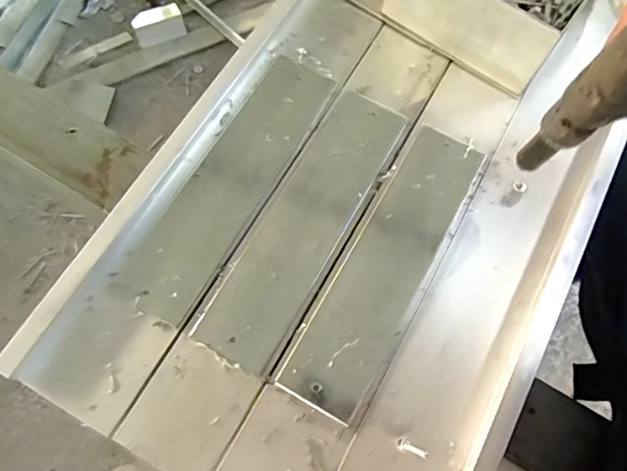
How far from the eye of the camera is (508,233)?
16.22 inches

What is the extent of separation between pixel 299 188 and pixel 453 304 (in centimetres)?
14.9

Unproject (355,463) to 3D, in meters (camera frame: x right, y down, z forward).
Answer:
(0.029, 0.154, 0.348)

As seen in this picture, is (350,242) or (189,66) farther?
(189,66)

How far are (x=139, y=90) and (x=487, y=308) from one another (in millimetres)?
893

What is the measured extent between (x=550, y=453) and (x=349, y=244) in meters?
0.250

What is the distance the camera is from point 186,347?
37.0 cm

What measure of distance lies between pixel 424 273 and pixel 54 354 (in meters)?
0.275

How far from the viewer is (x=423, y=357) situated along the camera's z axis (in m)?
0.376

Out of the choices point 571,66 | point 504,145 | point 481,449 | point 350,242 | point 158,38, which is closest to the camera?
point 481,449

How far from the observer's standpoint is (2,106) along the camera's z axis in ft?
1.773

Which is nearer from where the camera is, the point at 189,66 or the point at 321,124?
the point at 321,124

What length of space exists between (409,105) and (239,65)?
15.4 centimetres

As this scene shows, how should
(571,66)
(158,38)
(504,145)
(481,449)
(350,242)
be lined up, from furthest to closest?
(158,38) → (571,66) → (504,145) → (350,242) → (481,449)

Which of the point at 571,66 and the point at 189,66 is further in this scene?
the point at 189,66

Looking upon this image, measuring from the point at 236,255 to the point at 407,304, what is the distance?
5.28 inches

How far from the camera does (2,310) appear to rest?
0.887 m

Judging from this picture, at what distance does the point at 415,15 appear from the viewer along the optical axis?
458 mm

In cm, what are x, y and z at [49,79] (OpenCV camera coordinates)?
(-54.7, -32.3, 106.8)

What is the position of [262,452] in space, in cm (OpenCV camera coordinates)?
(-3.4, 14.4, 34.5)

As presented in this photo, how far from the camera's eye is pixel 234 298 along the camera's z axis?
38.0 centimetres

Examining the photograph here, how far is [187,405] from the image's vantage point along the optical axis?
1.164 feet

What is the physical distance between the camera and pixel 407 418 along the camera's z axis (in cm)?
36.1
